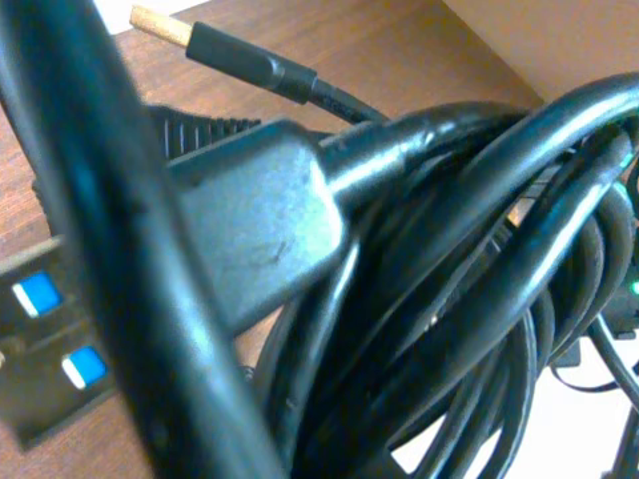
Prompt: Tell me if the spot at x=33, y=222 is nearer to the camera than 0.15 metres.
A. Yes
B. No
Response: B.

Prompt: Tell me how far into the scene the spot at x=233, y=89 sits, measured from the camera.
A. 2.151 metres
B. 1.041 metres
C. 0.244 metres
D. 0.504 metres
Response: D.

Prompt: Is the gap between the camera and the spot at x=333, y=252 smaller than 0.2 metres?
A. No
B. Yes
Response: B.

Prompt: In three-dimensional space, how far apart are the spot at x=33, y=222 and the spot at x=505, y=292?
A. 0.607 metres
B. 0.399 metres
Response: B.

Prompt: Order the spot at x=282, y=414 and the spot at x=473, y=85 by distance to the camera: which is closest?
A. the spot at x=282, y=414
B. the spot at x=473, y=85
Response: A.

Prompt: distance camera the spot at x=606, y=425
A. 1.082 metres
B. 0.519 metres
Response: B.

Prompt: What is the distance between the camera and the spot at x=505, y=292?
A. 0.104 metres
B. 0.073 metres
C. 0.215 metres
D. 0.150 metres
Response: B.

